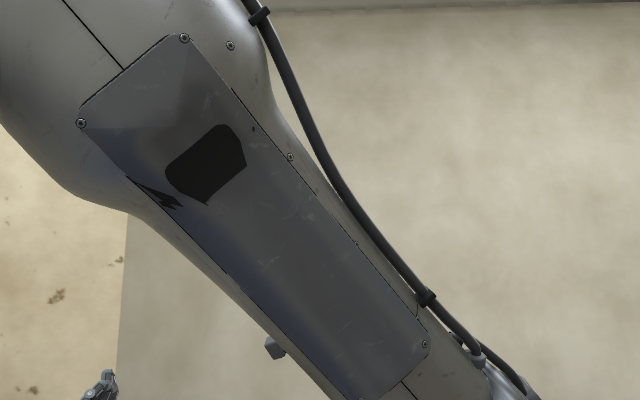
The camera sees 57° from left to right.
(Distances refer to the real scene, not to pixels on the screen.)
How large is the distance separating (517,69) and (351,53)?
2.771ft

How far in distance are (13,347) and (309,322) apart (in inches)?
35.61

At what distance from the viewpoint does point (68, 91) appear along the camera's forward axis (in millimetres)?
233

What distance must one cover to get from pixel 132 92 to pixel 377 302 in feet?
0.53

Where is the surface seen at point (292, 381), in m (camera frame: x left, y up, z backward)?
(0.111, -0.732, -2.397)

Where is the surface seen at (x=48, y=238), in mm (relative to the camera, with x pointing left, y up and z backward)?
(507, -72, -1111)

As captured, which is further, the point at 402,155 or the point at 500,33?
the point at 500,33

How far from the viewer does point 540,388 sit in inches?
94.74

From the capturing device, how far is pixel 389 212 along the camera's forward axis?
8.832ft

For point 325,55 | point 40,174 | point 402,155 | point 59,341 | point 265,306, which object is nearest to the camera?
point 265,306

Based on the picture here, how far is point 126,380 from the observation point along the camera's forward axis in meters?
2.38

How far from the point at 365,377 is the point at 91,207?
0.98 meters

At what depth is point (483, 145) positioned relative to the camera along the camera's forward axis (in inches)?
111.68

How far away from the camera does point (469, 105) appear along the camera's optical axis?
9.587 ft

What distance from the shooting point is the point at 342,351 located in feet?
1.02

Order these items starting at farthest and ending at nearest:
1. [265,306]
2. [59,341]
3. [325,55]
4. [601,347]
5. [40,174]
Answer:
[325,55], [601,347], [40,174], [59,341], [265,306]

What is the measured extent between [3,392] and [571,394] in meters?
2.14

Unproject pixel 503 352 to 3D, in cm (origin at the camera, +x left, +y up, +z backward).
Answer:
(-75.9, -63.1, -245.9)

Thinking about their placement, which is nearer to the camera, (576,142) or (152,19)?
(152,19)

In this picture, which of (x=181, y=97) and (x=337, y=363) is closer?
(x=181, y=97)

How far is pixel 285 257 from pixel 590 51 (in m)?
3.21

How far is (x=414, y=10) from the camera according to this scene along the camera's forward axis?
3.14m

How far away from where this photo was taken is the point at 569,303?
8.353 feet
